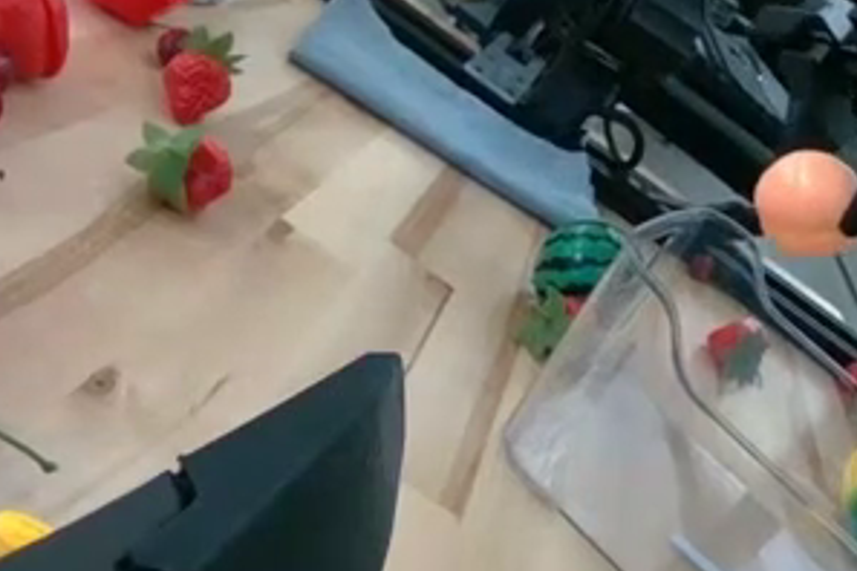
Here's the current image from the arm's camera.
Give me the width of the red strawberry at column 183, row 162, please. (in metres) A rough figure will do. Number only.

0.03

